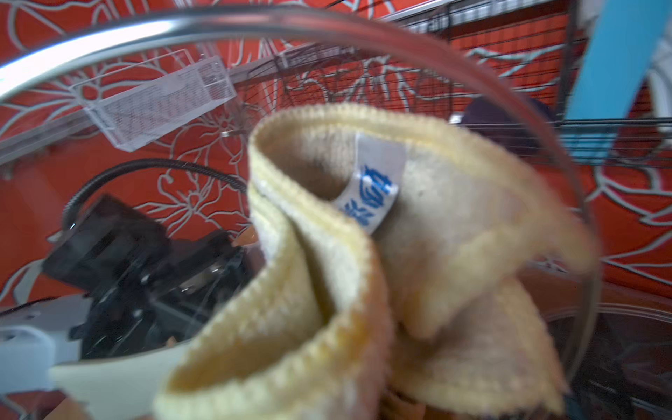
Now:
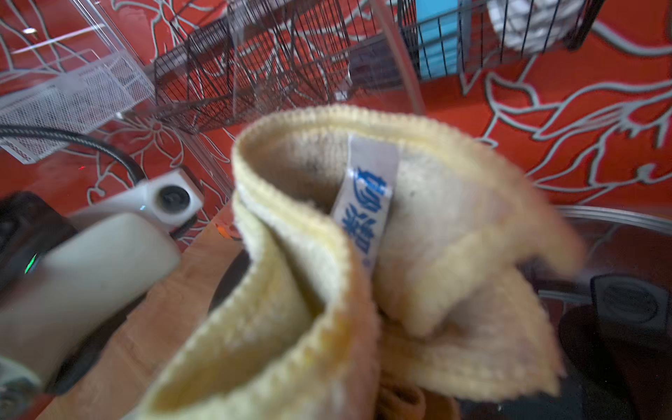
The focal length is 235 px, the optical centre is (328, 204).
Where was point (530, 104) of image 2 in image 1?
[648, 187]
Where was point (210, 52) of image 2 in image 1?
[295, 69]
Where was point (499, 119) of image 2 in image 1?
[603, 193]
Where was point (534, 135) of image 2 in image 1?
[644, 219]
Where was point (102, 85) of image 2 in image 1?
[189, 84]
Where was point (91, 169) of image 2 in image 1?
[165, 157]
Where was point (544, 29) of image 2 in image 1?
out of view
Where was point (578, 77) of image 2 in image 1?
out of view
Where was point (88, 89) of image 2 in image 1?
[181, 89]
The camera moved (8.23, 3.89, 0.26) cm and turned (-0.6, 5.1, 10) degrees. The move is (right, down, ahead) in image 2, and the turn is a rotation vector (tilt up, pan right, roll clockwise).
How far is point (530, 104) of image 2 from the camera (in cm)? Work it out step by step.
In image 1: (648, 187)
Lens distortion: small
With the camera's turn undone = (648, 187) rotated by (0.6, -5.1, -10) degrees = (588, 138)
Shift in x = 588 - 530 = 58 px
Pixels from centre = 588 - 328 = 260 px
Depth = (focal length * move right - pixels from centre * move ahead) / shift = (235 * 8.23 - 260 * 0.26) / 58 = (1934.05 - 67.6) / 58 = 1866.45 / 58 = 32.2 cm
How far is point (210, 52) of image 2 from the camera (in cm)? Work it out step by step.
In image 1: (295, 69)
Lens distortion: small, but non-square pixels can throw off triangulation
Depth by eye ~ 47.6 cm
